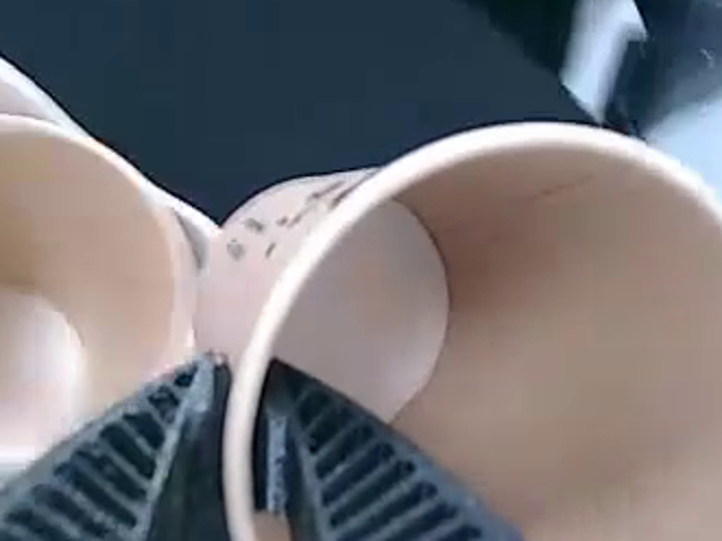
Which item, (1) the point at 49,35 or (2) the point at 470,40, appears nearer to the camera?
(1) the point at 49,35

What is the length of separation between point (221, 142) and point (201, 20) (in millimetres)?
56

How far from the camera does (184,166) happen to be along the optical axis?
396mm

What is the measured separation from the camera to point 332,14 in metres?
0.450

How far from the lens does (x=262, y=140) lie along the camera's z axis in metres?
0.416

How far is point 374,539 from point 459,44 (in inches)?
15.97

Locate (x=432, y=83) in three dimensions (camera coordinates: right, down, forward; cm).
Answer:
(3.4, -8.8, 46.7)

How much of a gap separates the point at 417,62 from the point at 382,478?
1.235 ft

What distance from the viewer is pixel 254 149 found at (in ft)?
1.356

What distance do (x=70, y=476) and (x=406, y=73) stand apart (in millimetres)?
377

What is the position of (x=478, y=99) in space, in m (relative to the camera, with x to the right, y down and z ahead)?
(0.057, -0.083, 0.478)

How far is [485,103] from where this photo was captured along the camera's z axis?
479 millimetres

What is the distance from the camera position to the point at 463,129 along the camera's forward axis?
0.469 metres

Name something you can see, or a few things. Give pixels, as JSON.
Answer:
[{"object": "tan paper cup", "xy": [552, 376]}]

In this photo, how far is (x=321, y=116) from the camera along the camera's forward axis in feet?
1.422

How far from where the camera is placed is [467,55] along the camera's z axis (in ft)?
1.578

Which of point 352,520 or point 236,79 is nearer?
point 352,520
